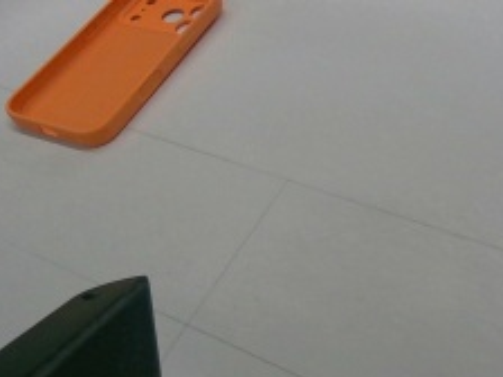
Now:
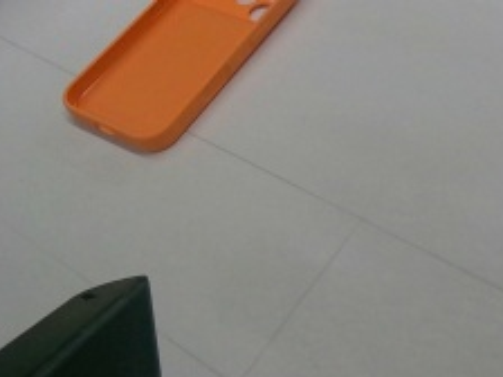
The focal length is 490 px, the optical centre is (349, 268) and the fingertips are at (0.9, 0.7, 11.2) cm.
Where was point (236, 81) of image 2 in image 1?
[169, 82]
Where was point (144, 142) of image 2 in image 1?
[87, 138]
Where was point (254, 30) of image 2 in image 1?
[180, 41]
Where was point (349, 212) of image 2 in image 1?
[276, 176]
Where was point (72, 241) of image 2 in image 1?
[24, 227]
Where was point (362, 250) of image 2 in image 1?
[290, 204]
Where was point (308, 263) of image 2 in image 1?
[244, 220]
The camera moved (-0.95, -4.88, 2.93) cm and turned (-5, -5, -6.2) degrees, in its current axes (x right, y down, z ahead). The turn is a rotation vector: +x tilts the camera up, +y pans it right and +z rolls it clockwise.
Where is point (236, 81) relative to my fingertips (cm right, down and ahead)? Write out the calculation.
In image 1: (169, 82)
Lens distortion: small
With the camera's turn undone = (169, 82) rotated by (5, 5, 6.2) degrees = (234, 20)
Parallax in y = 20 - 81 = -61 px
Pixels from centre = 20 - 268 = -248 px
Depth = (focal length * move down - pixels from centre * move ahead) / parallax = (490 * (-4.88) - (-248) * 2.93) / (-61) = (-2391.2 - (-726.64)) / (-61) = -1664.56 / (-61) = 27.3 cm
Right of the camera = (x - centre x) * depth / focal length = (236 - 349) * 27.3 / 490 = -6.3 cm
Down from the camera = (y - centre y) * depth / focal length = (81 - 268) * 27.3 / 490 = -10.4 cm
From the fingertips = (right, down, depth) - fingertips = (-6.3, -10.4, 27.3) - (0.9, 0.7, 11.2) = (-7.2, -11.1, 16.1) cm
Between the fingers? no
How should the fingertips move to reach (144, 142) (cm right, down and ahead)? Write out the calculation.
In image 1: (87, 138)
Lens distortion: small
With the camera's turn undone = (87, 138) rotated by (5, 5, 6.2) degrees = (150, 72)
Parallax in y = 72 - 142 = -70 px
Pixels from centre = 72 - 268 = -196 px
Depth = (focal length * move down - pixels from centre * move ahead) / parallax = (490 * (-4.88) - (-196) * 2.93) / (-70) = (-2391.2 - (-574.28)) / (-70) = -1816.92 / (-70) = 26.0 cm
Right of the camera = (x - centre x) * depth / focal length = (144 - 349) * 26.0 / 490 = -10.9 cm
Down from the camera = (y - centre y) * depth / focal length = (142 - 268) * 26.0 / 490 = -6.7 cm
From the fingertips = (right, down, depth) - fingertips = (-10.9, -6.7, 26.0) - (0.9, 0.7, 11.2) = (-11.8, -7.4, 14.8) cm
Between the fingers? no
